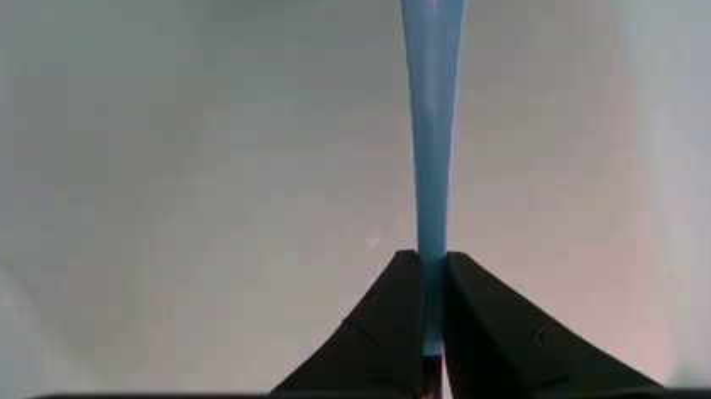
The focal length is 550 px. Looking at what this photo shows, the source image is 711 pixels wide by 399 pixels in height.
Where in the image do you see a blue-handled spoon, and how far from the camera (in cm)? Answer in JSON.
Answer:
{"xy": [432, 88], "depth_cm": 10.6}

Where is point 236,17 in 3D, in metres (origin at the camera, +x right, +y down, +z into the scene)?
(-0.027, -0.041, 0.125)

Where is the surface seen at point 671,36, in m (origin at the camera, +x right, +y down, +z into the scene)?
(0.089, -0.046, 0.149)

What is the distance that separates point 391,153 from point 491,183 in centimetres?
3.2

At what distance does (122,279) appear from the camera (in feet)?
0.477

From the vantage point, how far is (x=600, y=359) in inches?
2.56

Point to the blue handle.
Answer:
(432, 284)

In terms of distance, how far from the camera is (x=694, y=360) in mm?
203

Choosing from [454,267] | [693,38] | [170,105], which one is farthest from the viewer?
[693,38]

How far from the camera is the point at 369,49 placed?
0.134m

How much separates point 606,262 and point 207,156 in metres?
0.129

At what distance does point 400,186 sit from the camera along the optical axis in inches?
5.93

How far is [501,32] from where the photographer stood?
0.455 feet

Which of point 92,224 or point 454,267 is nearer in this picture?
point 454,267

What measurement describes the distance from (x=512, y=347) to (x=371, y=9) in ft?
0.295

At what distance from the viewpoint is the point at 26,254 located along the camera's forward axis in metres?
0.137

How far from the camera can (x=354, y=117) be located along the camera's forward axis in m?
0.140

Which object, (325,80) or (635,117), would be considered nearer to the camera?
(325,80)

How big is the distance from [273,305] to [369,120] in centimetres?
5.9
